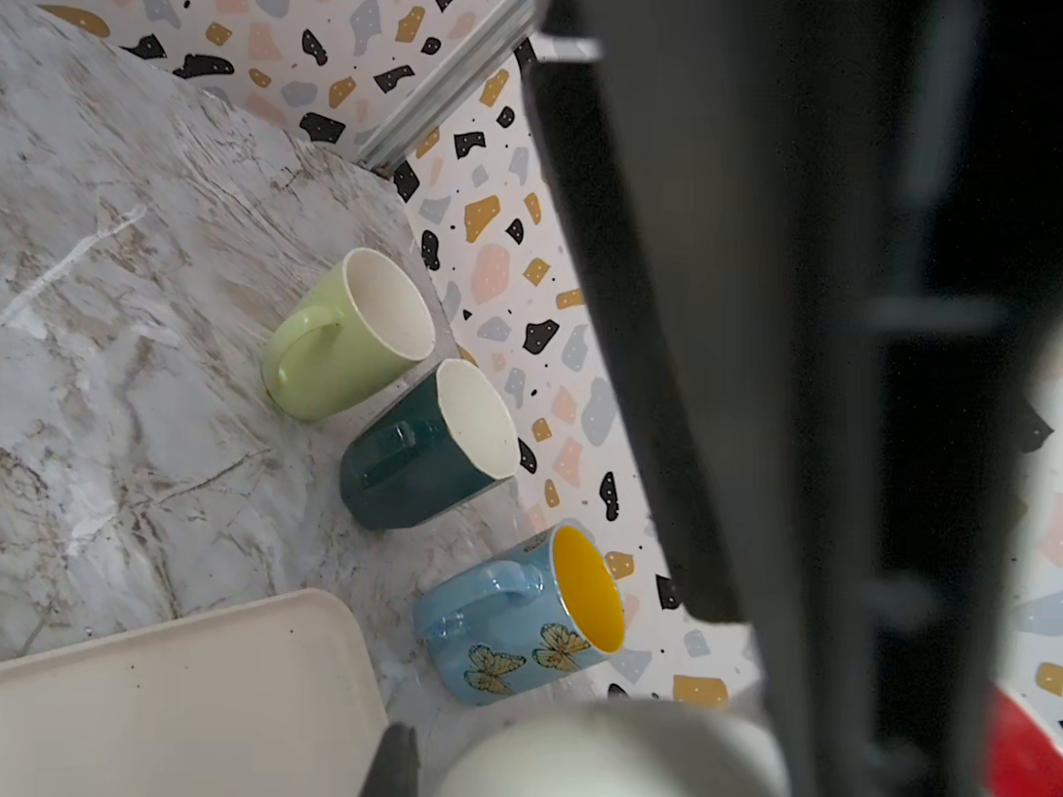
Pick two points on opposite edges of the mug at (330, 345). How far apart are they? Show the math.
Physical size ≈ 12.1 cm
Edges: (268, 392), (413, 285)
Size in the image = √((413 − 268)² + (392 − 285)²) = 180 px
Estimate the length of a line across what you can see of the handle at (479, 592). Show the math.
Physical size ≈ 8.2 cm
Edges: (415, 623), (535, 567)
Size in the image = √((535 − 415)² + (623 − 567)²) = 132 px
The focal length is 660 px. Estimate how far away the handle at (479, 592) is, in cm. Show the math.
Depth = focal length × physical size ÷ size in the image = 660 × 8.2 ÷ 132 = 41.0 cm
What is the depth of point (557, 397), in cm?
67.7
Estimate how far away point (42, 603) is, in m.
0.289
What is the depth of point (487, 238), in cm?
73.4
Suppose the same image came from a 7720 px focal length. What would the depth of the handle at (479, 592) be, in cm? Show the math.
Depth = focal length × physical size ÷ size in the image = 7720 × 8.2 ÷ 132 = 479.6 cm
